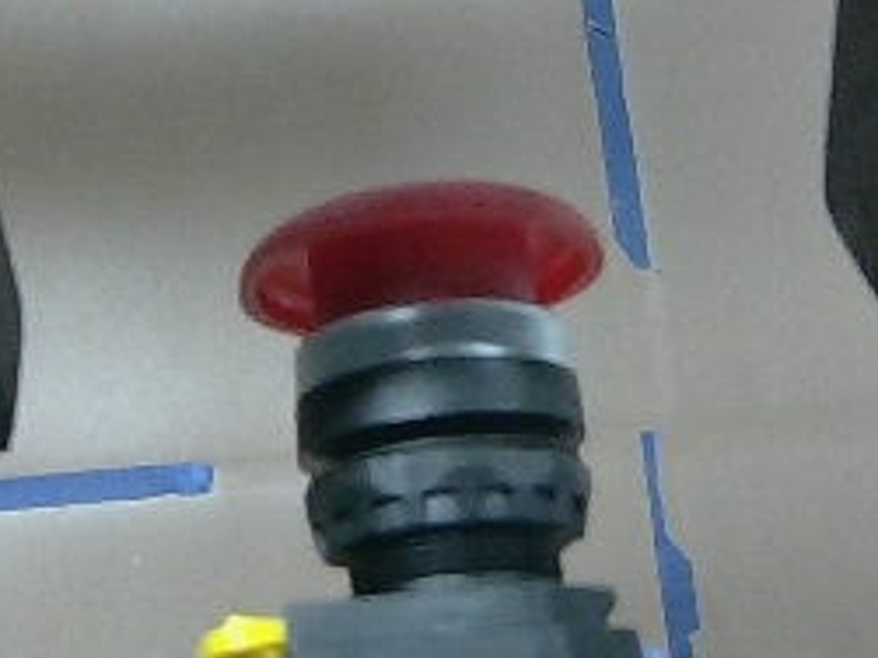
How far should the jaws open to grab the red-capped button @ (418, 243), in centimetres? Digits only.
1.1
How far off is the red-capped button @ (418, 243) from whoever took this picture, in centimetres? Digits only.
16.0
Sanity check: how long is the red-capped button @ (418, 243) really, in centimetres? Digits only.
3.6
